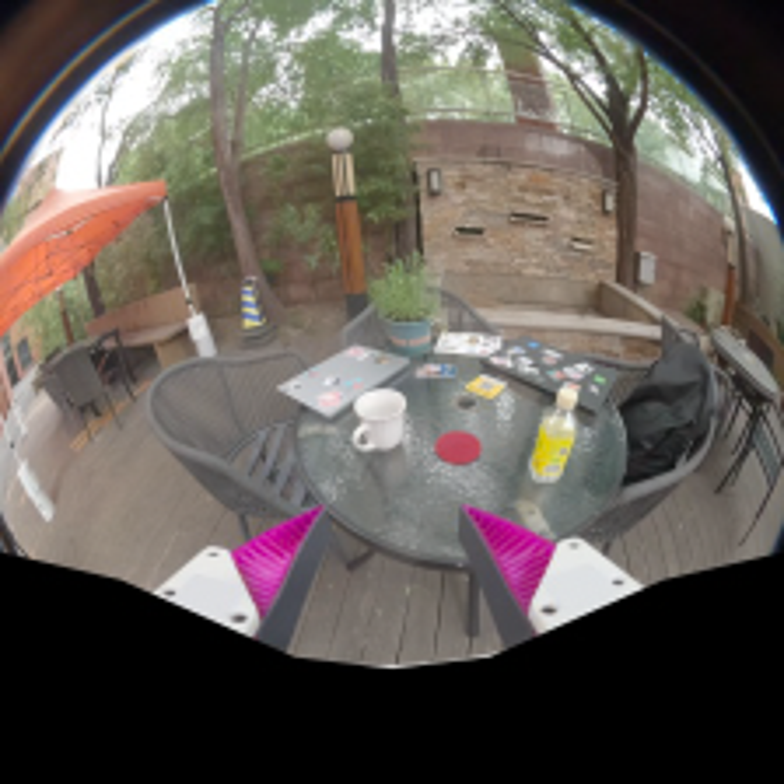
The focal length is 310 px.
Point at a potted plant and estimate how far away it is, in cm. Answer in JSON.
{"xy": [404, 299], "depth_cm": 83.3}
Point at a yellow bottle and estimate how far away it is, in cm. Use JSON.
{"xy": [558, 425], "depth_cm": 41.7}
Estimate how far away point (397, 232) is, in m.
3.22
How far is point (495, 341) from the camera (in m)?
0.98
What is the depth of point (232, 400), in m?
1.09
